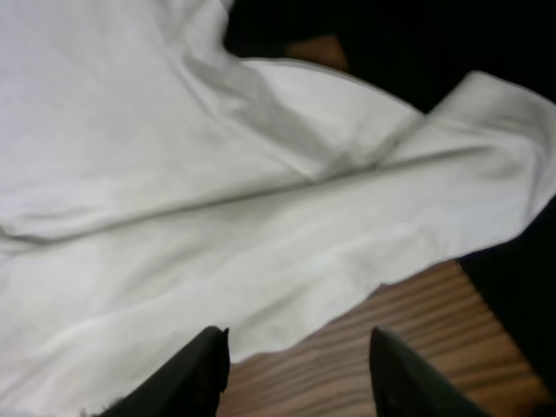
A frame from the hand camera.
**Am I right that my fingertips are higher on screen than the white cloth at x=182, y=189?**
No.

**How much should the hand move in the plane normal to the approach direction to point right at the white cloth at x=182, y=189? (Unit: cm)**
To line the gripper up with the white cloth at x=182, y=189 in its own frame, it should move 8.3 cm to the left and 2.7 cm down.

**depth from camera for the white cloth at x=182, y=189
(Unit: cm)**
The camera is 26.4 cm from the white cloth at x=182, y=189.

